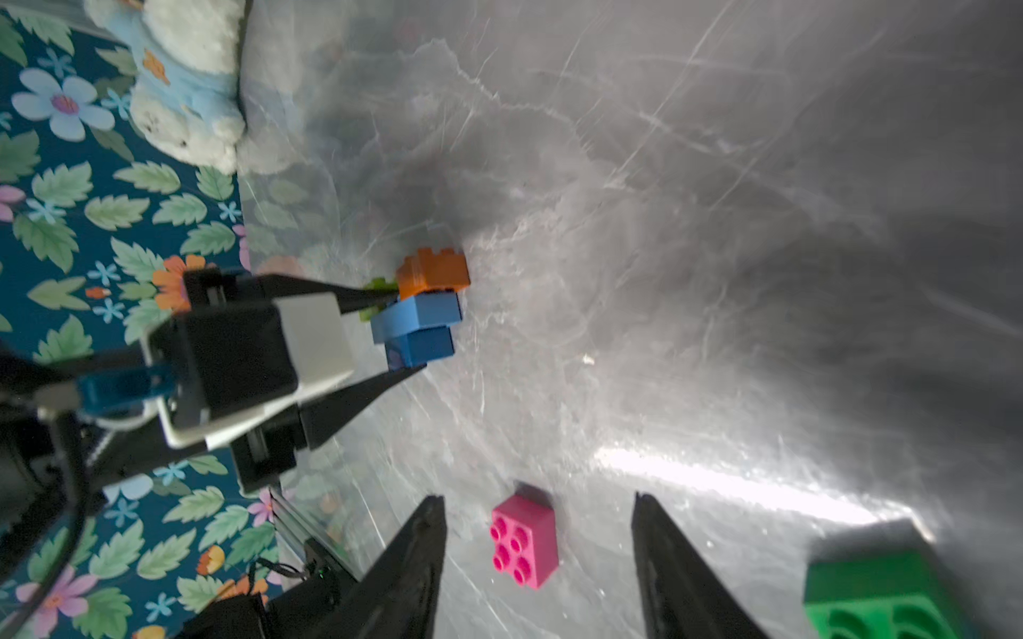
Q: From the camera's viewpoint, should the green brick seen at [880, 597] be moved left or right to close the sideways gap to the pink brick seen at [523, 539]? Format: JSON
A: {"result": "left"}
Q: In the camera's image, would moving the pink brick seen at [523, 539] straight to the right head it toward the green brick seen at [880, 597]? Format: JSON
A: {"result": "yes"}
